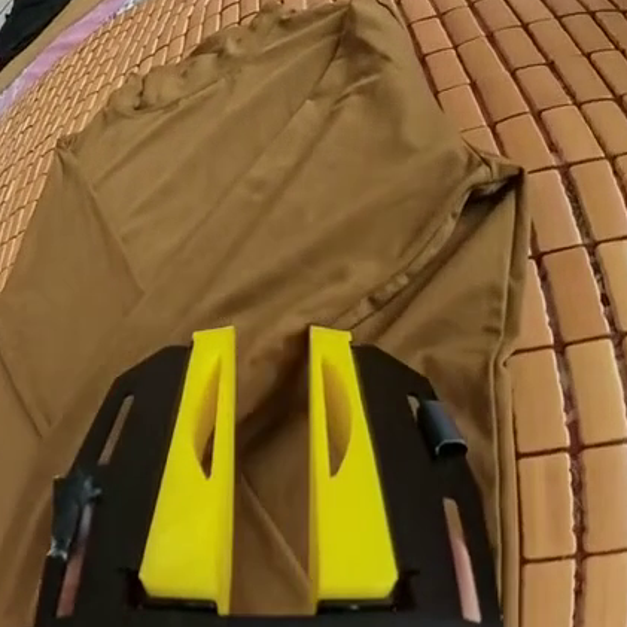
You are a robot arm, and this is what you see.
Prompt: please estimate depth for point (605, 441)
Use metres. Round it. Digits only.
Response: 0.13

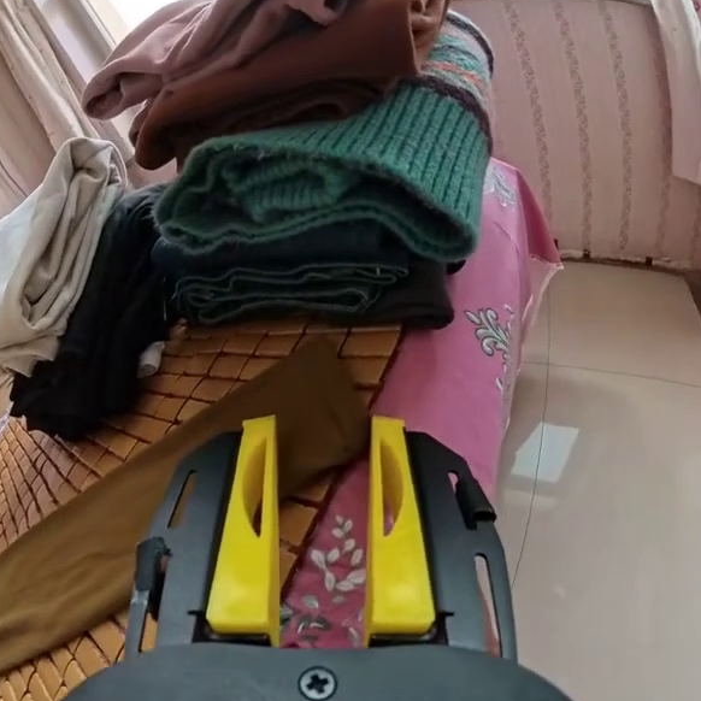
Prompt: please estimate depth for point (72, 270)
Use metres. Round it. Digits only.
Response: 0.40

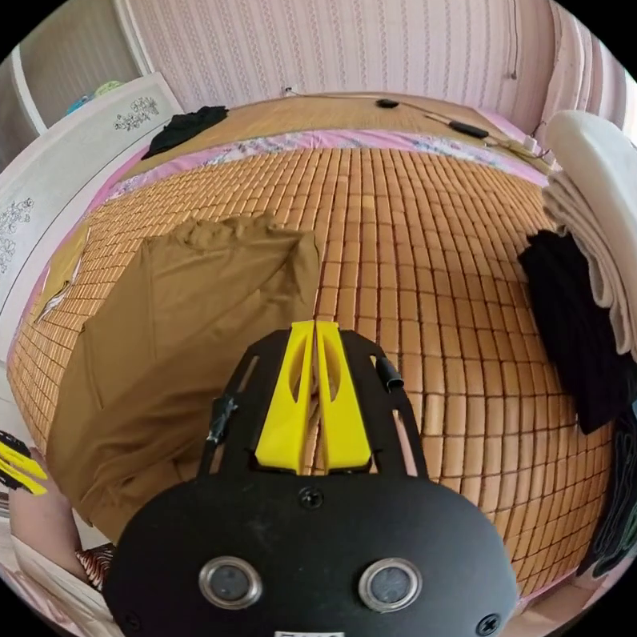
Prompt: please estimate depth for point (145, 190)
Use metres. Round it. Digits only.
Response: 0.53

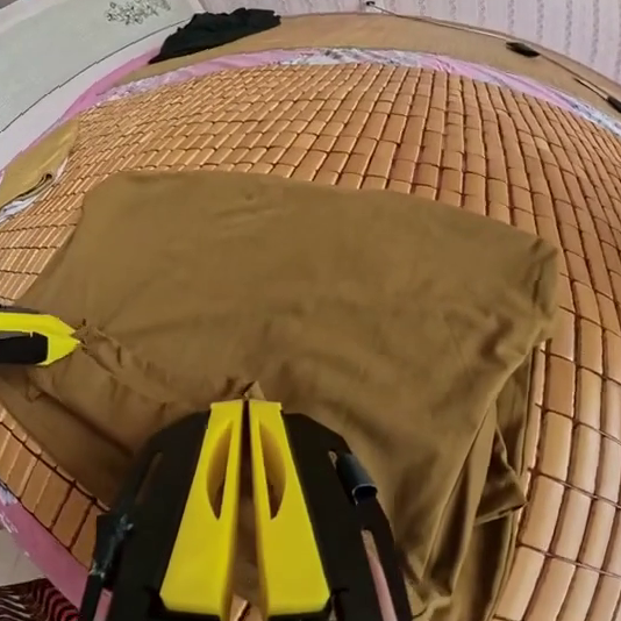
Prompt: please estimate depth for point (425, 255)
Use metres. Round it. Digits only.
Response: 0.23

